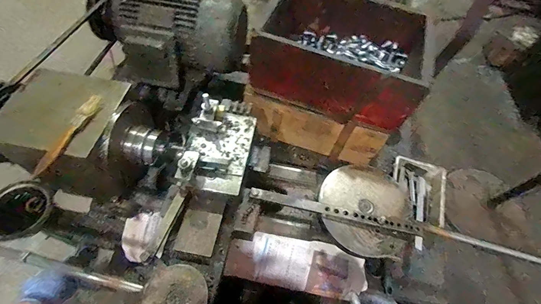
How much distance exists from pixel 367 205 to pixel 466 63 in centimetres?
212.5

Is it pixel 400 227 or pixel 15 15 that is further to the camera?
pixel 15 15

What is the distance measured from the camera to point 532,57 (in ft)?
6.26

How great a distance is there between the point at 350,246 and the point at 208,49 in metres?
0.56

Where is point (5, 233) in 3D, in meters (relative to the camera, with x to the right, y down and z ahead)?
(-0.559, 0.173, 0.600)

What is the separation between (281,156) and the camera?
0.80m

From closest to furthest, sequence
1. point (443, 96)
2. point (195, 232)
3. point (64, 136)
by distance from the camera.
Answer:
1. point (64, 136)
2. point (195, 232)
3. point (443, 96)

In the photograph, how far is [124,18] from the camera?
0.68 metres

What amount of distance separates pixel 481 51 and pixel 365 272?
8.177ft

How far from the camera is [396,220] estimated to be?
555 millimetres

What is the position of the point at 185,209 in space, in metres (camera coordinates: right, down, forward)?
(-0.156, 0.105, 0.524)

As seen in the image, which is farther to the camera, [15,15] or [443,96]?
[443,96]

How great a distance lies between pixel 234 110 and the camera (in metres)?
0.64

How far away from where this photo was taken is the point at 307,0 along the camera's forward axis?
68.5cm

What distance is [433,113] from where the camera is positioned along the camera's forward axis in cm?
205.2

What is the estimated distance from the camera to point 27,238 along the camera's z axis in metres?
0.61

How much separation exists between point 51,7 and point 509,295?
7.172ft

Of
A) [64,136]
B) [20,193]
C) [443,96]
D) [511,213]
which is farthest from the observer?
[443,96]

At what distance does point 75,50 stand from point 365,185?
0.74m

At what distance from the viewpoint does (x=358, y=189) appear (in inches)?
23.19

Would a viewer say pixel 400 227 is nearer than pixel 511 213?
Yes

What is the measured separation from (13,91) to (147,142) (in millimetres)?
244

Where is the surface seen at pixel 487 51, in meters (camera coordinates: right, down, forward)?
(1.731, -0.802, 2.271)
